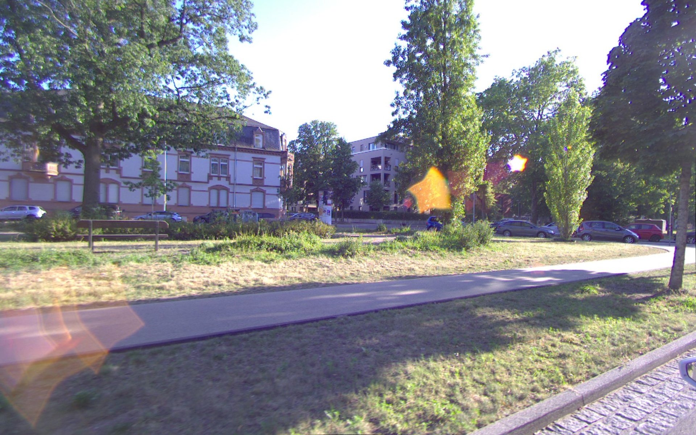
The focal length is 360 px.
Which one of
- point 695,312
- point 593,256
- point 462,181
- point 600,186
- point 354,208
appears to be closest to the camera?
point 695,312

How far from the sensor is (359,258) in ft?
32.1

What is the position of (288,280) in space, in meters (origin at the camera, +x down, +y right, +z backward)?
(1.17, -1.25, -7.16)

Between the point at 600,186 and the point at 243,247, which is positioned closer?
the point at 243,247

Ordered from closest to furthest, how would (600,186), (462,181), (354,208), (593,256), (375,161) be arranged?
1. (593,256)
2. (462,181)
3. (600,186)
4. (354,208)
5. (375,161)

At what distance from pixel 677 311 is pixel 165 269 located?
9.12m

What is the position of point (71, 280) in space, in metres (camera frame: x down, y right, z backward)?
(0.99, -4.80, -6.13)

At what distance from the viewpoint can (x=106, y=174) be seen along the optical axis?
3934 cm

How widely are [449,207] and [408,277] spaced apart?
51.9ft

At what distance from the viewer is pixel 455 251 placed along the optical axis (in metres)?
12.5

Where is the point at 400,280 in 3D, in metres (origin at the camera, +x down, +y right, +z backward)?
(1.21, 1.03, -7.50)

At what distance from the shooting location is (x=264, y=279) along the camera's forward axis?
700 centimetres

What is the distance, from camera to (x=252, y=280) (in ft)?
23.1

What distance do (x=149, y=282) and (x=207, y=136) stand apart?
27.0 meters

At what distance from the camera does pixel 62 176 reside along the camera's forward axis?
37.4 m

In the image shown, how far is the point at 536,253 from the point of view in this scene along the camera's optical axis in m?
13.4

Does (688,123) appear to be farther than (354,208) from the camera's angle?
No

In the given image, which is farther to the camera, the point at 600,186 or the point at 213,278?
the point at 600,186

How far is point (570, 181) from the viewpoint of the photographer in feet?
64.9

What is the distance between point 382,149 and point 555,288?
58637mm

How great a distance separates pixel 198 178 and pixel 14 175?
17047 millimetres

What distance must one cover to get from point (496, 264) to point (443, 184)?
12098mm

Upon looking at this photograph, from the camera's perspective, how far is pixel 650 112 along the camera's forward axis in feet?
20.6
